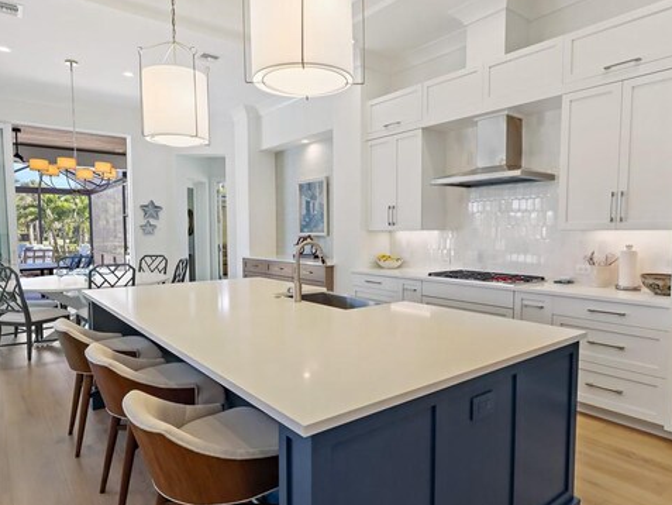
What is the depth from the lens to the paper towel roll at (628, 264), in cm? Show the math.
Opposite edges: (628, 244), (628, 290)
Actual size across the view: about 31.7 cm
Apparent size = 290 - 244 = 46 px
Focal length: about 460 px
Distance = focal length * actual size / apparent size = 460 * 31.7 / 46 = 317.0 cm
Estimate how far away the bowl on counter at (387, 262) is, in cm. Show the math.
Opposite edges: (375, 260), (402, 263)
Actual size across the view: about 29.8 cm
Apparent size = sqrt((402 - 375)^2 + (263 - 260)^2) = 27 px
Distance = focal length * actual size / apparent size = 460 * 29.8 / 27 = 507.7 cm
